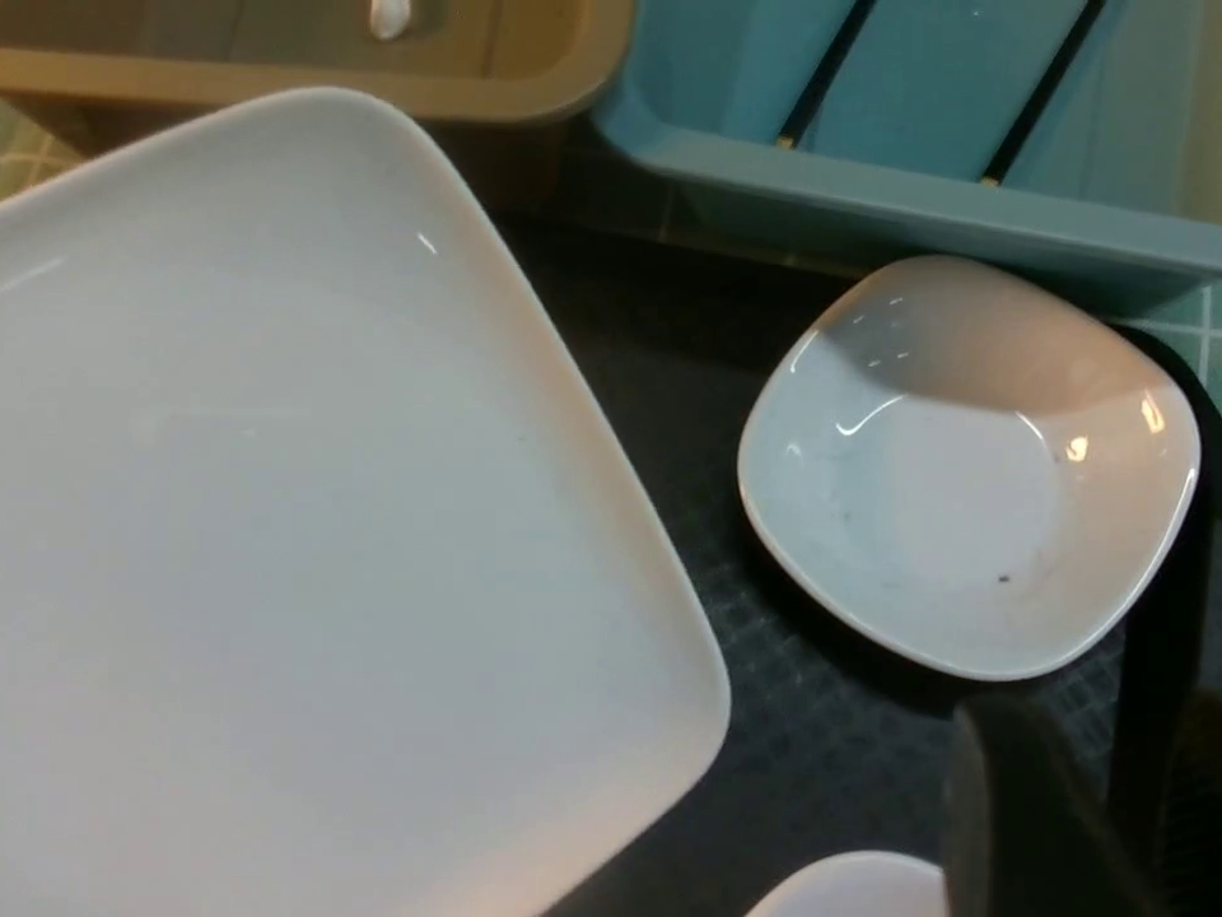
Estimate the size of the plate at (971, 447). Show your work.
Physical size ~ 12.6 cm
Edges: (791, 351), (1143, 586)
Size in pixels = sqrt((1143 - 791)**2 + (586 - 351)**2) = 423 px
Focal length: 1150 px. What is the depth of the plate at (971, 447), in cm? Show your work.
Depth = focal length * physical size / size in pixels = 1150 * 12.6 / 423 = 34.3 cm
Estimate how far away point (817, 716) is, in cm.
35.2
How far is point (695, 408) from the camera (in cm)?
39.0
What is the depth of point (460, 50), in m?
0.428
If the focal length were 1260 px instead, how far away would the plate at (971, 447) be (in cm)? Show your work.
Depth = focal length * physical size / size in pixels = 1260 * 12.6 / 423 = 37.5 cm
